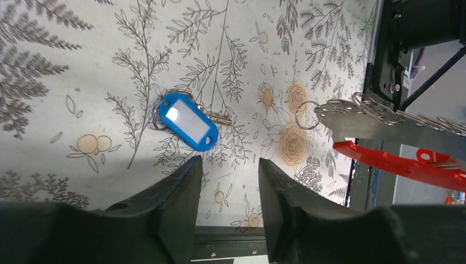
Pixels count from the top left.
To guide a person at the camera from the blue-tagged key near x=183, y=118 to the red strap near x=411, y=169, do I say go right or left? Return JSON.
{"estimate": "right"}
If the red strap near x=411, y=169 were pushed directly toward the centre of the photo, which way would it move in the image, right or left? Return JSON.
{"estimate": "left"}
